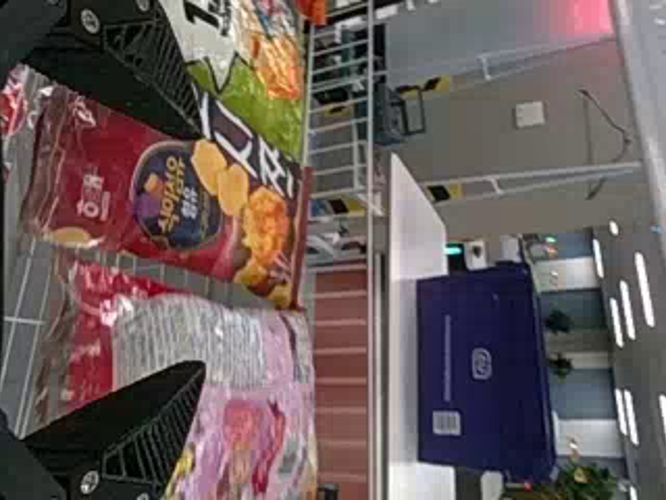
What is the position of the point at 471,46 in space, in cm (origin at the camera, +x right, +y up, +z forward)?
(71.7, 105.4, 226.7)

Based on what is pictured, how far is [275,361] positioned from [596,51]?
2.411m

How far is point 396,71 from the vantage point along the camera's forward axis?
259.9 cm

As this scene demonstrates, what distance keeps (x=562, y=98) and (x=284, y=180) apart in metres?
2.131

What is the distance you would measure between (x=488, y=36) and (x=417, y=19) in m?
0.366

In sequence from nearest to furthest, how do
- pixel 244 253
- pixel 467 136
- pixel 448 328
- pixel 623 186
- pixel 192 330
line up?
pixel 192 330 < pixel 244 253 < pixel 448 328 < pixel 623 186 < pixel 467 136

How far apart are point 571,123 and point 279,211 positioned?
208.2 cm

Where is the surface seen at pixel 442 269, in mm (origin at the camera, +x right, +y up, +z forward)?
(389, -70, 1577)

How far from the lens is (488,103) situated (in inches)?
88.77

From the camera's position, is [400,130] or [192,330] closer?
[192,330]

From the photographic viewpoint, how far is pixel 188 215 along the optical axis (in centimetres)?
31.3

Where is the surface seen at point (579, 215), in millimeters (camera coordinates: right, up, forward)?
(1304, 183, 2262)

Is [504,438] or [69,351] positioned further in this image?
[504,438]

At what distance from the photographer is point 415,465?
114.1cm

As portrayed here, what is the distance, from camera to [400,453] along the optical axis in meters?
1.084

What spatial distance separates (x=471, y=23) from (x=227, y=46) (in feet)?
7.083

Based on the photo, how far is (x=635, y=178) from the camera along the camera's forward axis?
188.0 cm

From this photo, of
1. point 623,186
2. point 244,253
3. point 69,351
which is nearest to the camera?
point 69,351

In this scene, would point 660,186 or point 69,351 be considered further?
point 660,186

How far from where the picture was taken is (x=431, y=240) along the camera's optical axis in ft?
5.018

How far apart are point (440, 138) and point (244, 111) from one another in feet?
6.864

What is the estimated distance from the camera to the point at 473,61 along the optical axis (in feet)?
7.849

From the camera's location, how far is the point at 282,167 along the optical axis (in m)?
0.417
